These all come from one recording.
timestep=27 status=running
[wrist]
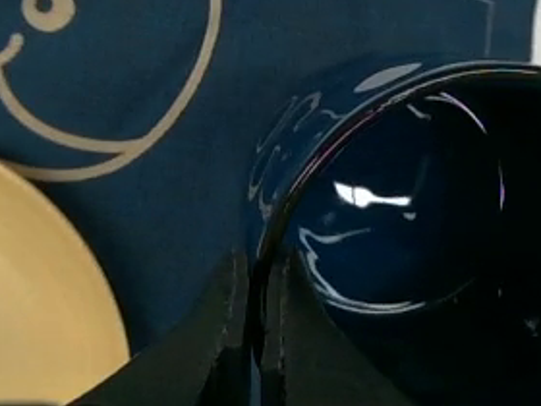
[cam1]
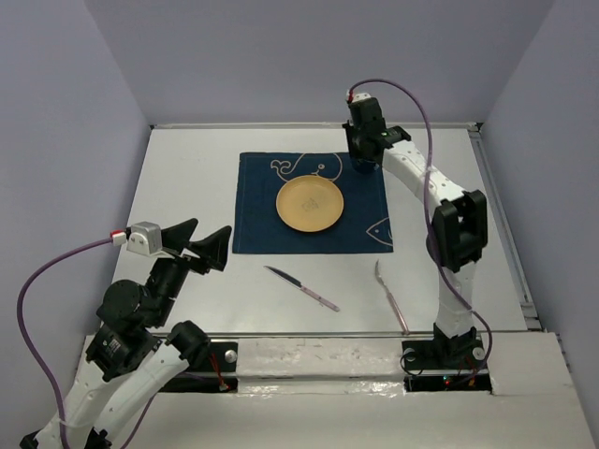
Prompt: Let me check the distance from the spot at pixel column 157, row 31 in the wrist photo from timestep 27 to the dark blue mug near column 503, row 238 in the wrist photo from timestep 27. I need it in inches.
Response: 6.5

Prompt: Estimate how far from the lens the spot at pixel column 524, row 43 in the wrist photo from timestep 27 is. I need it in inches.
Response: 12.3

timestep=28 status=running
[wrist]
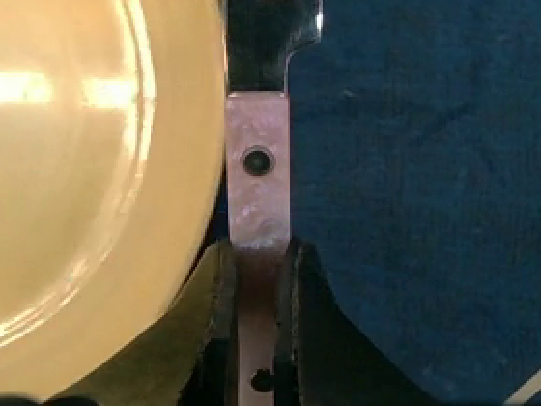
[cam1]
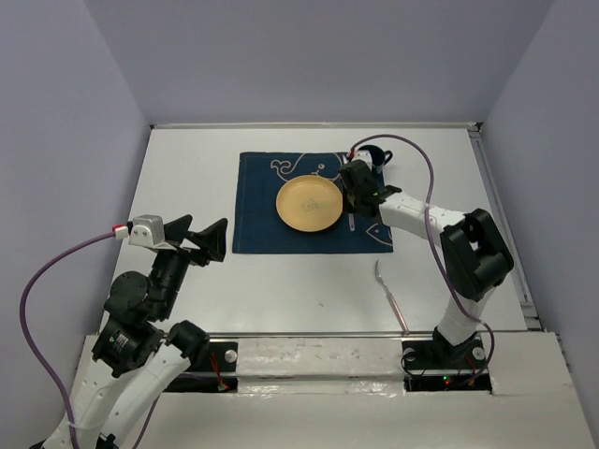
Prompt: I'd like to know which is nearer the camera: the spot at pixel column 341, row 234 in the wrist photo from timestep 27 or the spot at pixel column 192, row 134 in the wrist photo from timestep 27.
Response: spot at pixel column 341, row 234 in the wrist photo from timestep 27

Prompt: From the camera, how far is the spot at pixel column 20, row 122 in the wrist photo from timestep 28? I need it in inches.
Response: 8.1

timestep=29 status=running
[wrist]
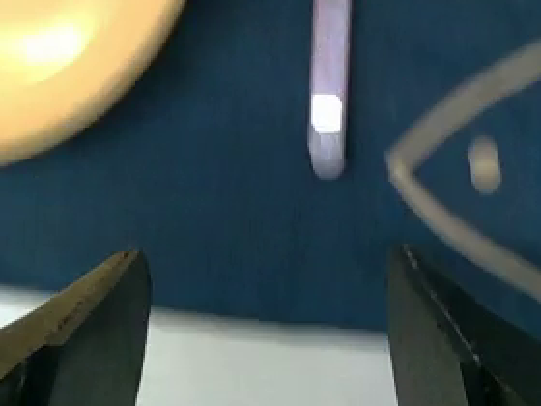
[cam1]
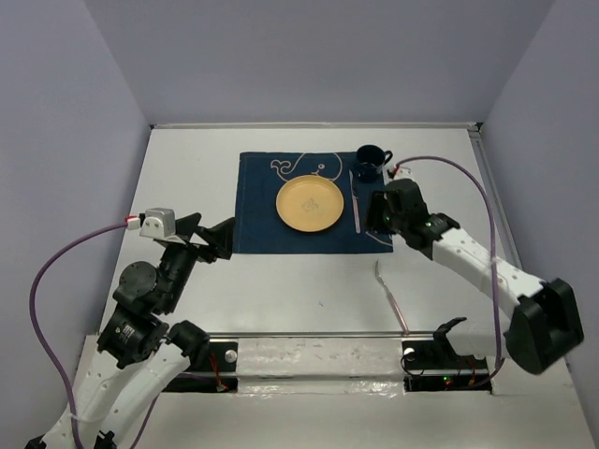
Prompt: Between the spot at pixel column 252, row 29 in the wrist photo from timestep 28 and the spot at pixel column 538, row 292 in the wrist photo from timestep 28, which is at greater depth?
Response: spot at pixel column 538, row 292 in the wrist photo from timestep 28

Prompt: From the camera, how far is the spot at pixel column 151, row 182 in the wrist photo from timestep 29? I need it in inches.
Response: 11.1

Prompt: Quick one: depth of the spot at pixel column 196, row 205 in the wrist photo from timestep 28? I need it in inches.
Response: 7.7

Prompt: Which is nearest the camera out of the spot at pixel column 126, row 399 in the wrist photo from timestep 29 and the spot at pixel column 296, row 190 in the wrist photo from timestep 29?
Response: spot at pixel column 126, row 399 in the wrist photo from timestep 29

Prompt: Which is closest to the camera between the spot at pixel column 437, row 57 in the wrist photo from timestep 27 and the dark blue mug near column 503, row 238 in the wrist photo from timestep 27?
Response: dark blue mug near column 503, row 238 in the wrist photo from timestep 27

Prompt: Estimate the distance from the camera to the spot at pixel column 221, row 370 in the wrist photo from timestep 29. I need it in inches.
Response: 11.2

